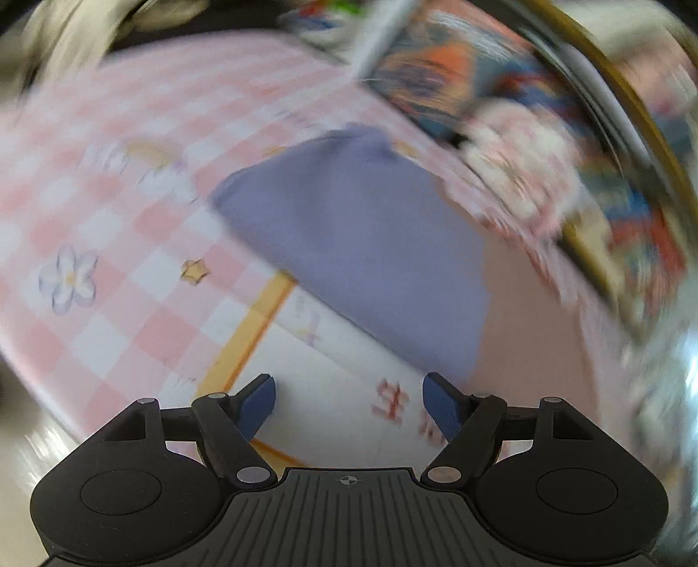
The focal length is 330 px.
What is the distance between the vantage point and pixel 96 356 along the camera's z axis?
0.401ft

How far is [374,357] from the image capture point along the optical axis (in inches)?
8.12

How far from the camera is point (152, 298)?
0.15 metres

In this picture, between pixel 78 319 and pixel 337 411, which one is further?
pixel 337 411

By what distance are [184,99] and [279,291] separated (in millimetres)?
227

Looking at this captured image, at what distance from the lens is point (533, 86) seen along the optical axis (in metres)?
0.42

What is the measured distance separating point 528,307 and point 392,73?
397mm

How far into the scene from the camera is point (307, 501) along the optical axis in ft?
0.17

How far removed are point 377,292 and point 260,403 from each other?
0.12 metres

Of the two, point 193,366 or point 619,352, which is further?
point 619,352

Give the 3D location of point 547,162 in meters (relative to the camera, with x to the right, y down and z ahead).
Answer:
(0.288, -0.204, 0.382)

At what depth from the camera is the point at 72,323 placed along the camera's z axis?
0.12 metres

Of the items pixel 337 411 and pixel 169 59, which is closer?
pixel 337 411

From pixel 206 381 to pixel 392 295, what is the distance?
0.14 metres

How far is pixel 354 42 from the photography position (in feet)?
1.54

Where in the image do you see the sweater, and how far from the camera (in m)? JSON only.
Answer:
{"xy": [362, 244], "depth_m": 0.242}

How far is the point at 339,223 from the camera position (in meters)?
0.24

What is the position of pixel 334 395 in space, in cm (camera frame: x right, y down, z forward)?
(-0.9, 5.4, 17.9)
